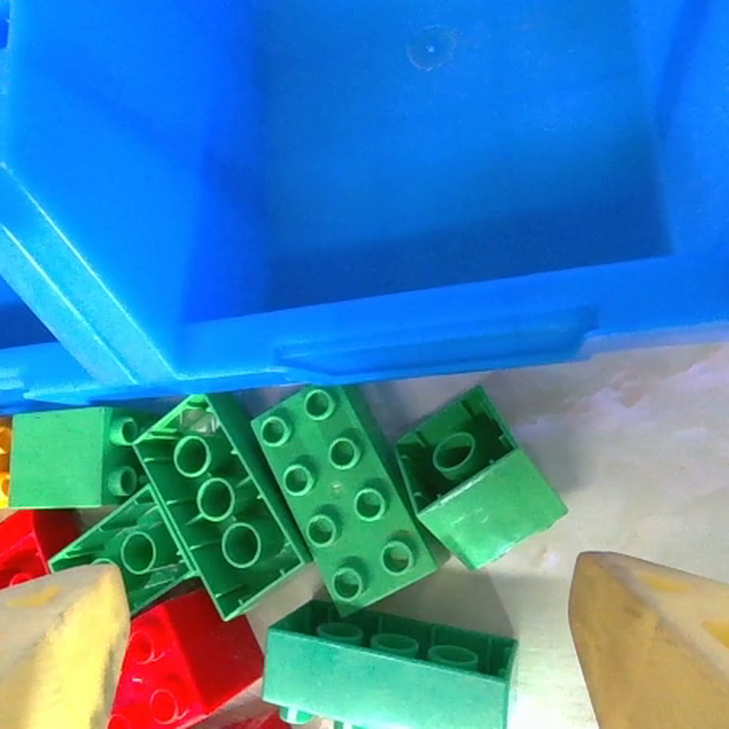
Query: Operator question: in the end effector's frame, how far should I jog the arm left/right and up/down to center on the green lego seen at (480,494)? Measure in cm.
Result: 3.5 centimetres to the right, 2.9 centimetres down
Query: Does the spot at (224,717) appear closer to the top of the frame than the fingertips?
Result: No
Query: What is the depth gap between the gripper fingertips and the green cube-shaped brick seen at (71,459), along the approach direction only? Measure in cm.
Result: 9.8 centimetres
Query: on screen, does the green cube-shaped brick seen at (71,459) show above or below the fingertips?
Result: Above
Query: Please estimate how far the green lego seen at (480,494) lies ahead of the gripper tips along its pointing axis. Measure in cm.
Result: 5.9 centimetres
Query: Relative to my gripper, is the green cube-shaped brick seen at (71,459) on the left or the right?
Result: Left
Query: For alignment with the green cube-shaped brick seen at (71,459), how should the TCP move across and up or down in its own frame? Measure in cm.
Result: 8.7 centimetres to the left, 4.6 centimetres down
